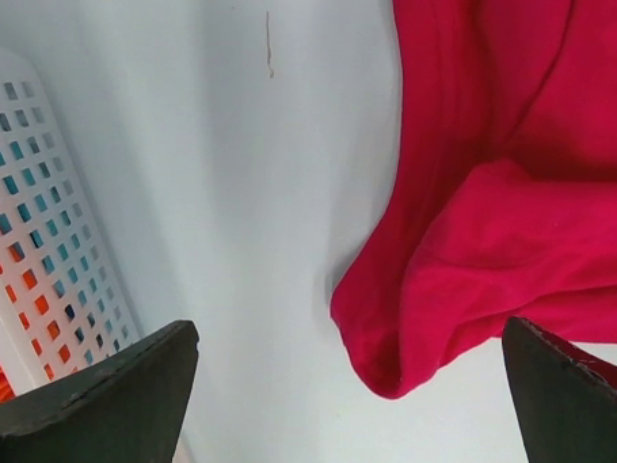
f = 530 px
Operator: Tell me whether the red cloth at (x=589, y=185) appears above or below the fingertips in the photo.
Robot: In the photo, the red cloth at (x=589, y=185) is above the fingertips.
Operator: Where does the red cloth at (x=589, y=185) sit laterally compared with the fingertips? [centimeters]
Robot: Maybe 8.8 centimeters right.
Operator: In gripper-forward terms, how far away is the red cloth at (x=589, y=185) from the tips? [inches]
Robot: About 2.5 inches, forward only.
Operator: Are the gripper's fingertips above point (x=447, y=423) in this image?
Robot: Yes.
